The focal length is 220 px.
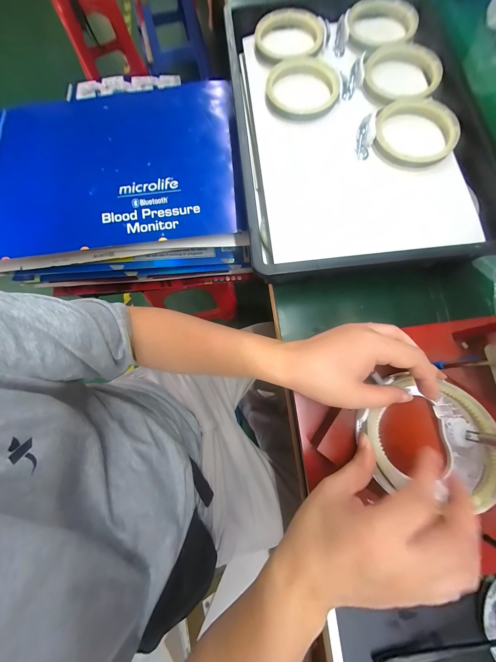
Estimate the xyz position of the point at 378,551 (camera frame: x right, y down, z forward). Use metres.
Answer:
(0.095, 0.160, 0.162)

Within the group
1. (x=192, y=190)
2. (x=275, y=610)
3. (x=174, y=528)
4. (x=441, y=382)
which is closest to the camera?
(x=275, y=610)

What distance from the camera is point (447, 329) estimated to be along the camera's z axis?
0.30 meters

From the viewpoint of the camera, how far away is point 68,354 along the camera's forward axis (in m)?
0.22

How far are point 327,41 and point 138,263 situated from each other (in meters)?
0.55

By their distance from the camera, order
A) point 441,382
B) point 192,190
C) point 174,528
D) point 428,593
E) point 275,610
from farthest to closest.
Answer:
point 192,190 > point 174,528 > point 441,382 > point 275,610 > point 428,593

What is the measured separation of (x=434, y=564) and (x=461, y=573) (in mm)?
16

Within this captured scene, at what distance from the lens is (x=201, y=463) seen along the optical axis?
43.2 cm

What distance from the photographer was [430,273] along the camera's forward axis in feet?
1.14

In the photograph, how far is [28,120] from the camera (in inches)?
17.63

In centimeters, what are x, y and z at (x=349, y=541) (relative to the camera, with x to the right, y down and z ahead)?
(7.8, 16.2, 17.1)

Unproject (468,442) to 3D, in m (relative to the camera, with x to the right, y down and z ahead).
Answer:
(0.230, 0.117, 0.232)

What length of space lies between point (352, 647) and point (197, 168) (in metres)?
0.77

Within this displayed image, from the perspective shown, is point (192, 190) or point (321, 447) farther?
point (192, 190)

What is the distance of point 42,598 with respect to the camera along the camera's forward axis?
6.61 inches

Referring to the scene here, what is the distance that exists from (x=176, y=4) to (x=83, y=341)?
2.11m

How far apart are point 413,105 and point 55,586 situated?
2.404 feet

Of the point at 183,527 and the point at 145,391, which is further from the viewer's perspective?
the point at 145,391

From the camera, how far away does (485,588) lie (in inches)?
10.68

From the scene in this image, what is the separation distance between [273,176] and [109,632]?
69.8cm

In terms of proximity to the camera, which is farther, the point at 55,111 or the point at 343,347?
the point at 55,111

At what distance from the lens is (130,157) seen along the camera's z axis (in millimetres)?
441

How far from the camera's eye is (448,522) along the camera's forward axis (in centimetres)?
16.0
